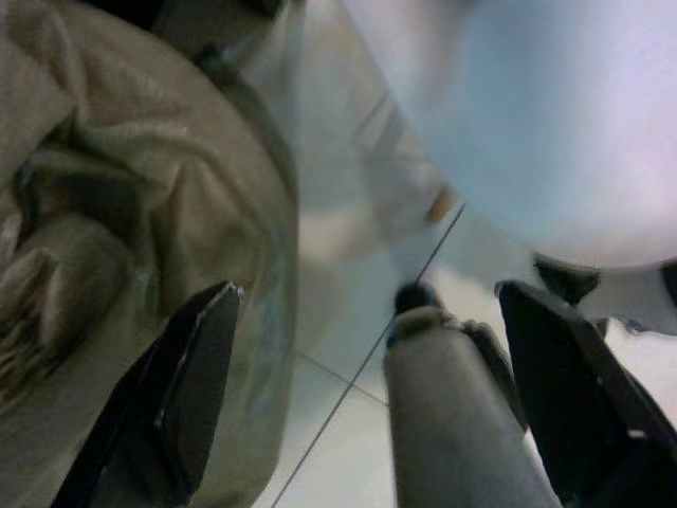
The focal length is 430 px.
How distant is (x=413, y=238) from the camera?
62.8 centimetres

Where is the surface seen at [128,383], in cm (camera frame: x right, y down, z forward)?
(-3.6, 2.2, 7.3)

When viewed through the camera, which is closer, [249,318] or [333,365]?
[249,318]

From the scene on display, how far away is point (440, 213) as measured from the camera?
629 millimetres

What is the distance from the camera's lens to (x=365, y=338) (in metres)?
0.636

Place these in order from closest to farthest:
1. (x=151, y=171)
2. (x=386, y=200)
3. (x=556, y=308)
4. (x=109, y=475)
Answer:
(x=109, y=475) < (x=556, y=308) < (x=151, y=171) < (x=386, y=200)

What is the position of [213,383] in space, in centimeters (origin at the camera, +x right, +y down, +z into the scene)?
(-2.7, 2.8, 9.1)

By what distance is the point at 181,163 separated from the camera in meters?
0.275

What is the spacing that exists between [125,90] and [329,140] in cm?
40.3

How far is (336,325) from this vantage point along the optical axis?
637 millimetres

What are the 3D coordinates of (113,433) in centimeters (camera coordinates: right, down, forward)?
(-3.5, 2.8, 6.6)

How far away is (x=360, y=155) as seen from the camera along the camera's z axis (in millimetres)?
634

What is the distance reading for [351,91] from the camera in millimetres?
641

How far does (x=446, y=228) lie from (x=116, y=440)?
59.3cm

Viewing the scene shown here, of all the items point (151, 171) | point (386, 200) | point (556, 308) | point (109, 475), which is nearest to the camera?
point (109, 475)

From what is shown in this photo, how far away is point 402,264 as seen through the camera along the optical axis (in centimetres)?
62.8

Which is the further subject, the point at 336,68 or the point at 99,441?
the point at 336,68

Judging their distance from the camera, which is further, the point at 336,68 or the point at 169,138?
the point at 336,68

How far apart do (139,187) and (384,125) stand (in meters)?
0.447

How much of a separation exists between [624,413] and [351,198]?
0.576 metres

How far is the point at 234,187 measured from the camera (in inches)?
11.88

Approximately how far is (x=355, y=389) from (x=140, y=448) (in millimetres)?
598

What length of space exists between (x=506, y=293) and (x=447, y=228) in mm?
527
